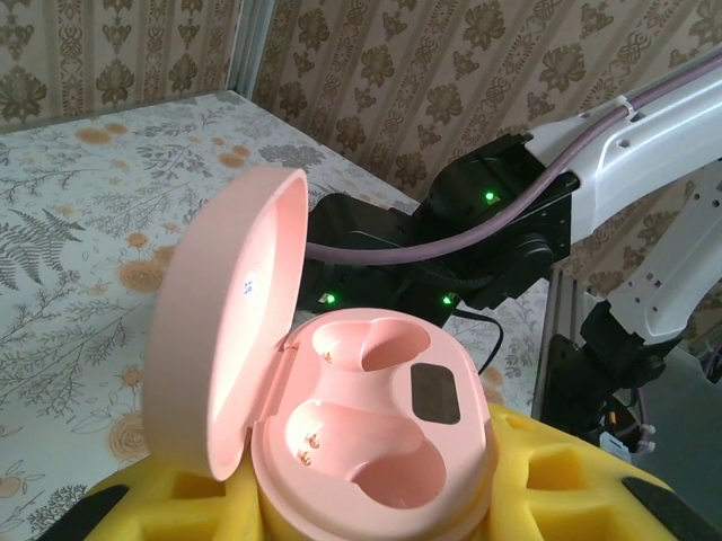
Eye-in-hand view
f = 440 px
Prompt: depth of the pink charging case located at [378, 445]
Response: 2.9 in

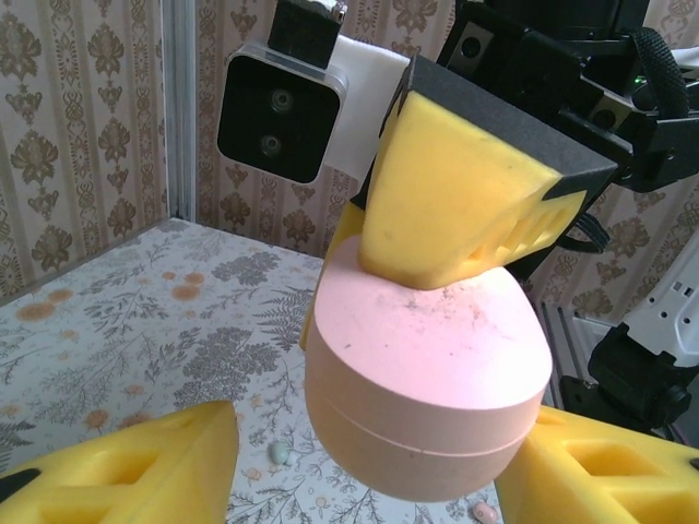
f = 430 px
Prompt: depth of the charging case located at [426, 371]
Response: 2.4 in

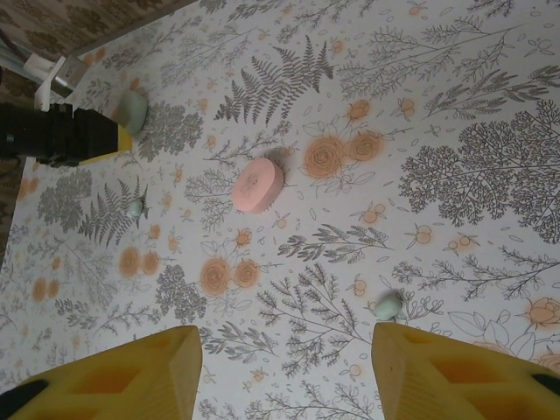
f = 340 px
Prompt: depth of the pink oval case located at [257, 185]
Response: 13.3 in

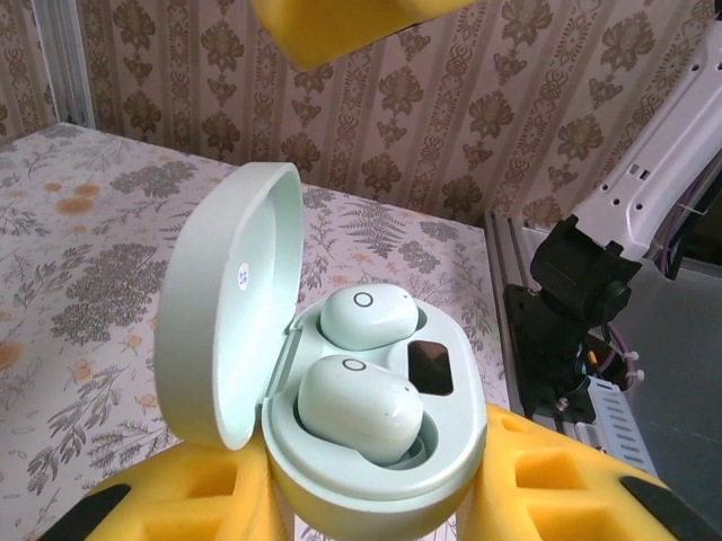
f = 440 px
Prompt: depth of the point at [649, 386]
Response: 19.1 in

